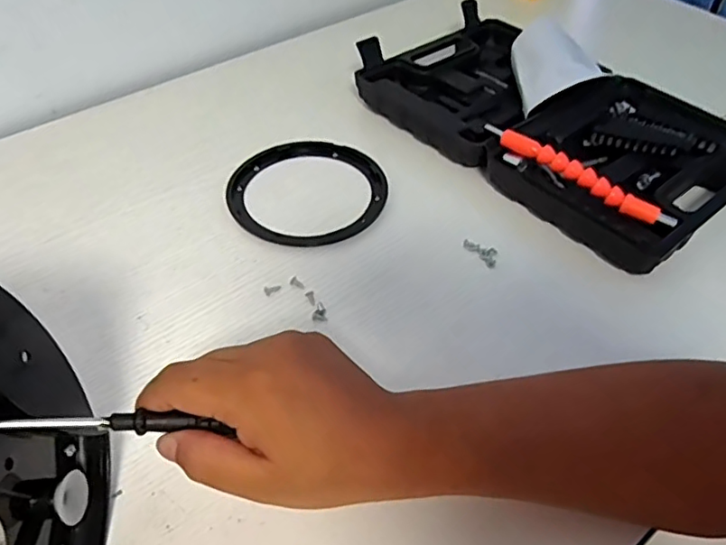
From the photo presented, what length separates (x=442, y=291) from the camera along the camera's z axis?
1.385 feet

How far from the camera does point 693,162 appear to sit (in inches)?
20.00

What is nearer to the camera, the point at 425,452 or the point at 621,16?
the point at 425,452

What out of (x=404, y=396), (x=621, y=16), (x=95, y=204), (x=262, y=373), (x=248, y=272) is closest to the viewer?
(x=262, y=373)

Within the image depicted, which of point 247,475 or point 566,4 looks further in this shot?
point 566,4

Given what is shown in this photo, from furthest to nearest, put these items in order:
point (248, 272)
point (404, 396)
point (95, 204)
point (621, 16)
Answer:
point (621, 16)
point (95, 204)
point (248, 272)
point (404, 396)

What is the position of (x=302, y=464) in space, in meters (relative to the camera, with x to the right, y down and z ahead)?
(-0.024, 0.077, 0.224)

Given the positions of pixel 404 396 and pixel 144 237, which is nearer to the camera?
pixel 404 396

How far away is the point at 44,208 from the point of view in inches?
19.08

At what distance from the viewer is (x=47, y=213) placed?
1.580 feet

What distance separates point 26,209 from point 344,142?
0.28m

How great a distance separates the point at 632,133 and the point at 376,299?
28.7cm

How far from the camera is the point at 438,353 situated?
0.39m

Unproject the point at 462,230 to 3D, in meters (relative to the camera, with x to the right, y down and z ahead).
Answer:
(0.082, -0.034, 0.469)

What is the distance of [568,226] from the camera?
461 mm

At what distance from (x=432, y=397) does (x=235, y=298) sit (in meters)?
0.20

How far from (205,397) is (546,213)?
0.34 metres

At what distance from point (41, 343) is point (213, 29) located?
1.40 meters

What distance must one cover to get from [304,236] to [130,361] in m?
0.16

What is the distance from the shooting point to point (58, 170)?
20.20 inches

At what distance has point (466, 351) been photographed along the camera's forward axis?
0.39 meters

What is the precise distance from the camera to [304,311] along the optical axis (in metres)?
0.41

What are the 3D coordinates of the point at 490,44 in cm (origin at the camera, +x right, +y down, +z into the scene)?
(14.8, -26.1, 68.2)
